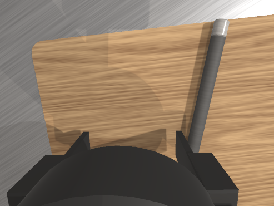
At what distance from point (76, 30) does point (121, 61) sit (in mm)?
46

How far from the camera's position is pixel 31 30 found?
0.474 feet

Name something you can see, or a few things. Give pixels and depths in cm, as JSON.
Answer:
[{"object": "marker", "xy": [207, 83], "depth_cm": 13.6}]

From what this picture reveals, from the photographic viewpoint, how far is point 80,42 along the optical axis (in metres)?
0.14

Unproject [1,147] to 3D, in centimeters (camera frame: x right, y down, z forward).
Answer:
(-12.6, 4.1, 16.9)

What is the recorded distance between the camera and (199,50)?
14.1 cm

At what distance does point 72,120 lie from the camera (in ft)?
0.52

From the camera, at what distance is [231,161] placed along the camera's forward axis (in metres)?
0.16

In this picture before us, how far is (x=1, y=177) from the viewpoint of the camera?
17.5 centimetres

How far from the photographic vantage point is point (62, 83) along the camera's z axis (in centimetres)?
15.2

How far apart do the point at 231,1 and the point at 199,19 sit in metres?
0.03

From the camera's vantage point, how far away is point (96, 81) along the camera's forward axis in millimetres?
150

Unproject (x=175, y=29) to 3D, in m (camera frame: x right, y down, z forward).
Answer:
(0.033, -0.062, 0.138)
